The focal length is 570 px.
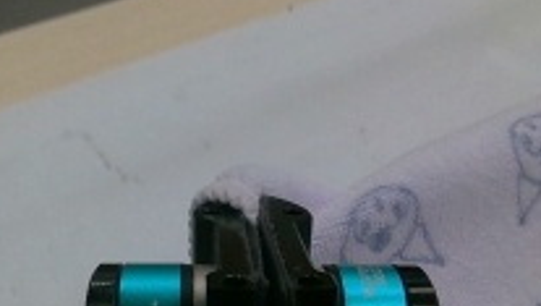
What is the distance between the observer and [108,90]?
258mm

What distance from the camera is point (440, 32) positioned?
0.334m

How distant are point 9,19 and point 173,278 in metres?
1.469

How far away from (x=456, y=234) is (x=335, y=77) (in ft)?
0.396

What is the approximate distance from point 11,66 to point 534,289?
0.244 metres

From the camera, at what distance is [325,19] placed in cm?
32.7

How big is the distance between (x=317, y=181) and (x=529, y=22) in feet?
0.628

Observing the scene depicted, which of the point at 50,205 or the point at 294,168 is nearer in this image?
the point at 50,205

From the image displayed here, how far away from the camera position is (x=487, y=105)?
11.50 inches

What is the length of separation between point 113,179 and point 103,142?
0.070 feet

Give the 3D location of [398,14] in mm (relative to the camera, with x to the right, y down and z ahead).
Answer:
(70, -76, 341)

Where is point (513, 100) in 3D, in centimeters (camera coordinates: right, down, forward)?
(11.6, -2.4, 29.9)

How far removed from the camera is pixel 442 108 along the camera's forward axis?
11.21 inches

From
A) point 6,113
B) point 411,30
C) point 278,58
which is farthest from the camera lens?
point 411,30

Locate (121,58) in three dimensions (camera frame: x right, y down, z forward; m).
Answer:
(-0.075, -0.047, 0.284)

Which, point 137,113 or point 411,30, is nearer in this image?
point 137,113

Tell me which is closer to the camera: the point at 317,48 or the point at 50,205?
the point at 50,205

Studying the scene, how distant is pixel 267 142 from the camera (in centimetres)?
25.0

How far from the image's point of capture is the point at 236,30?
0.308 metres

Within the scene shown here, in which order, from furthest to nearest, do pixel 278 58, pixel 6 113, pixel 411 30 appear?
1. pixel 411 30
2. pixel 278 58
3. pixel 6 113

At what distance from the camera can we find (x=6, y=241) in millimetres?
192

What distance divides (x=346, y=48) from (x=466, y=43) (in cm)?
6.9

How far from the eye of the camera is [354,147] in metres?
0.255
